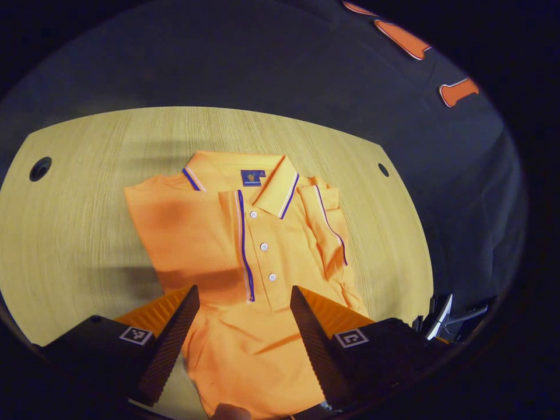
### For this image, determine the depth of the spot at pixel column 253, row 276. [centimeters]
20.9 centimeters.

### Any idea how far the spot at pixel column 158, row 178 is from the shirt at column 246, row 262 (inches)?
6.6 inches.

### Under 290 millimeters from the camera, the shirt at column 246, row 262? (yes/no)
Yes.

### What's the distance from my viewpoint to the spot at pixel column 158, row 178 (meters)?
0.205 meters.

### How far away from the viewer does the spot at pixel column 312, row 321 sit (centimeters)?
9.5 centimeters.

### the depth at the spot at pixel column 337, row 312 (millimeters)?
101 millimeters.

